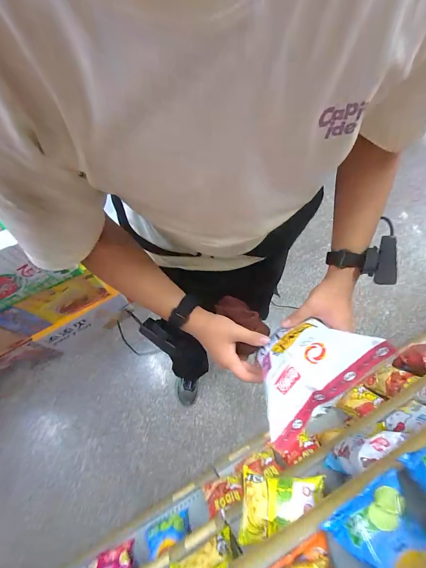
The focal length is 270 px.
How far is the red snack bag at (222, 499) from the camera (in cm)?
93.7
